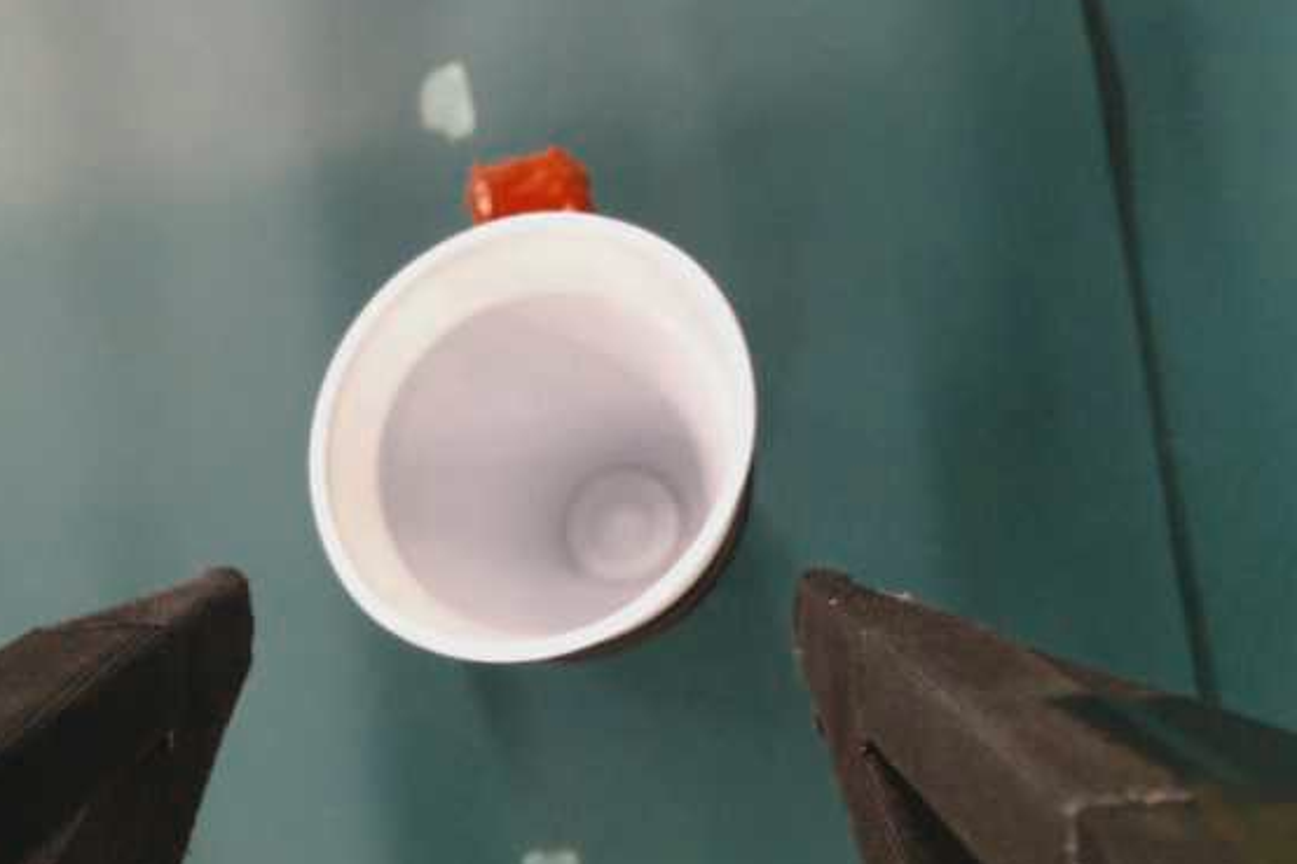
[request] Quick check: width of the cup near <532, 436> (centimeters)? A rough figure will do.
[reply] around 7 cm
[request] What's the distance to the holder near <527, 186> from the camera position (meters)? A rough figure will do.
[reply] around 0.27 m
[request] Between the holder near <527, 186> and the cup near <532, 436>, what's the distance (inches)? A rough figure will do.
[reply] around 2 in
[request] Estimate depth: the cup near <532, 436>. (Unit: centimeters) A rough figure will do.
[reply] around 30 cm
